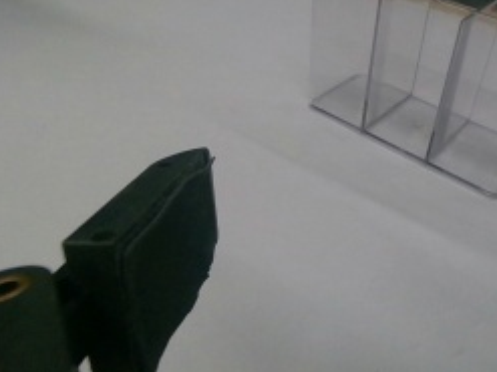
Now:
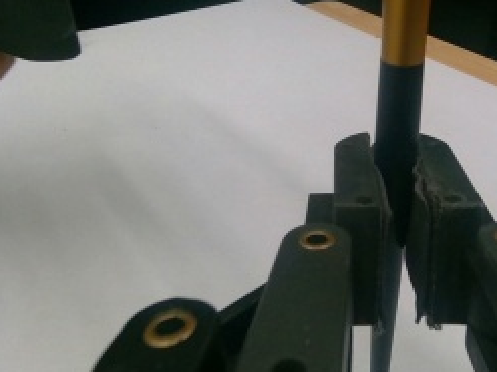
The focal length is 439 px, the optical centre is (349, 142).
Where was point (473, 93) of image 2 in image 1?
out of view
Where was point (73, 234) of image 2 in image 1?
out of view
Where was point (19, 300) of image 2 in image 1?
out of view
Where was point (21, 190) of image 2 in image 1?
out of view
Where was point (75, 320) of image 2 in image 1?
out of view
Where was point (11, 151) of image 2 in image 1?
out of view
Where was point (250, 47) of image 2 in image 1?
out of view
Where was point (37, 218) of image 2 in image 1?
out of view
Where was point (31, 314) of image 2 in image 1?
out of view
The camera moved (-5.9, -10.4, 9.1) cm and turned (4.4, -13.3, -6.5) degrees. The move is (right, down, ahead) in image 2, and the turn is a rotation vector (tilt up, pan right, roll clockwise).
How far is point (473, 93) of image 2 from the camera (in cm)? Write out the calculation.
In image 1: out of view, so can't triangulate
Estimated depth ≈ 39.6 cm
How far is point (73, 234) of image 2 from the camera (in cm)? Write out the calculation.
In image 1: out of view, so can't triangulate
Estimated depth ≈ 23.5 cm
